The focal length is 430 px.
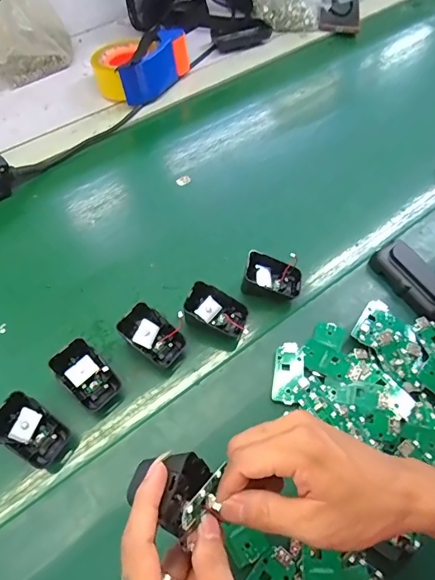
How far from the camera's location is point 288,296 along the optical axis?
0.496 m

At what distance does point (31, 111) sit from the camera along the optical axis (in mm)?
682

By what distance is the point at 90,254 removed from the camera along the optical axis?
23.76 inches

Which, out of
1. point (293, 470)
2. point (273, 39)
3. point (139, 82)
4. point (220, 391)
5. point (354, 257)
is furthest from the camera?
point (273, 39)

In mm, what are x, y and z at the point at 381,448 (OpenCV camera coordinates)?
(158, 152, 409)

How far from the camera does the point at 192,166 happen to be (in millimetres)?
644

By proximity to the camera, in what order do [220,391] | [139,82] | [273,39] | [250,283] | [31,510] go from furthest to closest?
[273,39] → [139,82] → [250,283] → [220,391] → [31,510]

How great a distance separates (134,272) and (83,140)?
21.4 centimetres

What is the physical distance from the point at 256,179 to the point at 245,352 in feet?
1.064

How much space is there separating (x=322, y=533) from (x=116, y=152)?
587mm

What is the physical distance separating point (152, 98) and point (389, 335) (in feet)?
1.714

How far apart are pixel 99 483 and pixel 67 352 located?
0.415 ft

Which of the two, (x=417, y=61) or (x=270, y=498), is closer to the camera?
(x=270, y=498)

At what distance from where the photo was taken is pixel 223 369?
1.465ft

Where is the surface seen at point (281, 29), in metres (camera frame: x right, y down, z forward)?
(0.121, -0.494, 0.819)

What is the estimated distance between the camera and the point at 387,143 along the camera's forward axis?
99.9 cm

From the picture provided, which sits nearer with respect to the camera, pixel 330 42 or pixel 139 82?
pixel 139 82

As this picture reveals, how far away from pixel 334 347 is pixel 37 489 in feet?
1.064

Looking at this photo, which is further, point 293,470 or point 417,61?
point 417,61

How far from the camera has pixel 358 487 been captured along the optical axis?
247 millimetres

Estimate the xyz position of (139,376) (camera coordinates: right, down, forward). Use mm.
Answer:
(-83, 92, 453)

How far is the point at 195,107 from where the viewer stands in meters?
0.792

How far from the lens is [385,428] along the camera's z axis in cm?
40.6
